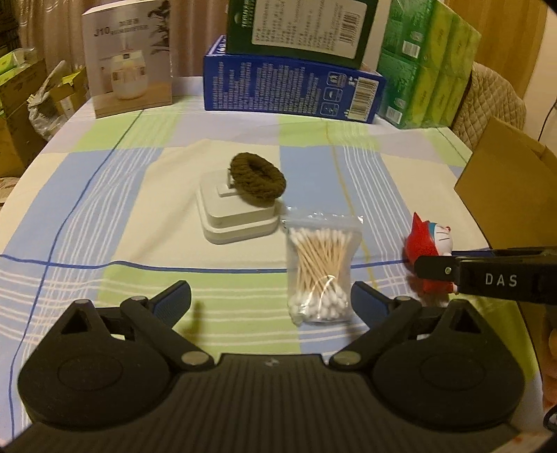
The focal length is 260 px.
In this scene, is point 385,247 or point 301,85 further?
point 301,85

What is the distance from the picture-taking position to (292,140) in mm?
323

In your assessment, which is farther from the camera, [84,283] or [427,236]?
[427,236]

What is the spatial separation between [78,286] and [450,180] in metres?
0.470

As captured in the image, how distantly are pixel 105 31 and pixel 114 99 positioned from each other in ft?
0.372

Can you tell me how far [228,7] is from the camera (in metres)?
0.249

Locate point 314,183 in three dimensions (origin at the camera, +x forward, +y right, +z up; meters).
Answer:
(0.271, 0.046, 0.040)

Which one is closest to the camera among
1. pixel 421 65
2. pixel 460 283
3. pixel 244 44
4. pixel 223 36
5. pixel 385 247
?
pixel 460 283

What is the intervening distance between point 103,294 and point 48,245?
0.090 meters

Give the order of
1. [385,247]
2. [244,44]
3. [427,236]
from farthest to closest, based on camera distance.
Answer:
[244,44], [385,247], [427,236]

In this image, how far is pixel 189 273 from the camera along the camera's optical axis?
0.184 m

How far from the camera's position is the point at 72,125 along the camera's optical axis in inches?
12.22

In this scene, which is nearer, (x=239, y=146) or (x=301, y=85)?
(x=239, y=146)

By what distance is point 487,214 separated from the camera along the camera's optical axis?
0.246 meters

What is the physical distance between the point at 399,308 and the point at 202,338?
123mm

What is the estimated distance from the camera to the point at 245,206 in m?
0.199

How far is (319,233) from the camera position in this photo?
20.4cm

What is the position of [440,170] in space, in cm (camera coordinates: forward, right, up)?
(33.9, 26.3, 7.9)

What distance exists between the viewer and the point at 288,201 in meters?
0.246

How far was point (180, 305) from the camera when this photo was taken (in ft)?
0.395

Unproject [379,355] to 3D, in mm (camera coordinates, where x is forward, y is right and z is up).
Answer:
(62, 30, -38)

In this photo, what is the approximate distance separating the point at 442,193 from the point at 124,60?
48.9 cm

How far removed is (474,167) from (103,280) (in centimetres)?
42.8
